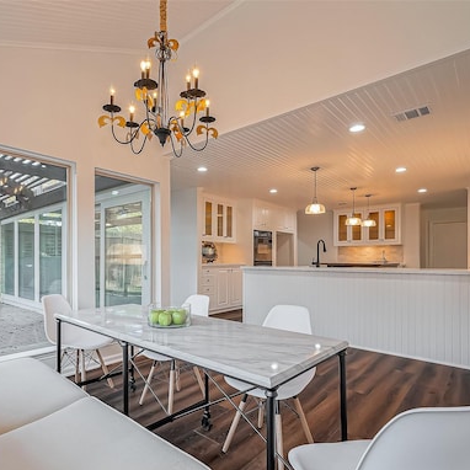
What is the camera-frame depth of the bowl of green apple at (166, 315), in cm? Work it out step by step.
Opposite edges: (147, 316), (190, 316)
True size across the line of sight ~ 26.6 cm
Size in pixels = 190 - 147 = 43 px
Focal length ~ 330 px
Depth = focal length * true size / size in pixels = 330 * 26.6 / 43 = 204.1 cm
